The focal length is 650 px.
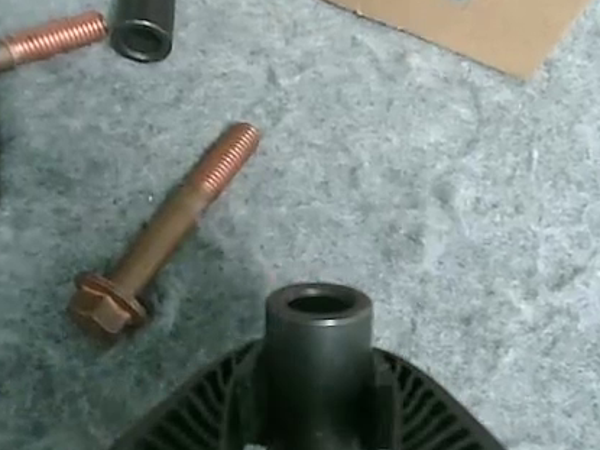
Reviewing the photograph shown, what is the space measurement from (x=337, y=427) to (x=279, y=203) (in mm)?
87

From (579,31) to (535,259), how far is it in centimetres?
10.2

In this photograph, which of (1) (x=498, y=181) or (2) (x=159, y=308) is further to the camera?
(1) (x=498, y=181)

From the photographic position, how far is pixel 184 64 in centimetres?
20.9

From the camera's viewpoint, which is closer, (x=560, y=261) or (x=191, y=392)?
(x=191, y=392)

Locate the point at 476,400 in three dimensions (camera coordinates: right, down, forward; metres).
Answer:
(0.048, 0.048, 0.174)

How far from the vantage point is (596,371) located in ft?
0.600

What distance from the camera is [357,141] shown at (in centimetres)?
20.6

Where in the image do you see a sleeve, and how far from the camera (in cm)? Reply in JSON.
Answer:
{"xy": [320, 326], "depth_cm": 11.3}

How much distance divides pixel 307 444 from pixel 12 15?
163mm

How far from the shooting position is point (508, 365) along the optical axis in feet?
0.590

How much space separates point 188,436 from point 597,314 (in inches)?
5.52

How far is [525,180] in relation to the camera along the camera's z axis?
0.685 feet

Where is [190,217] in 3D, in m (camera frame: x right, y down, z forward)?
(-0.030, -0.002, 0.179)

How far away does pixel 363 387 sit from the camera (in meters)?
0.119

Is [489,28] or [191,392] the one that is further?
[489,28]

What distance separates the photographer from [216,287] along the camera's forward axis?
0.178 metres

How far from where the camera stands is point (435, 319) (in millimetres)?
183
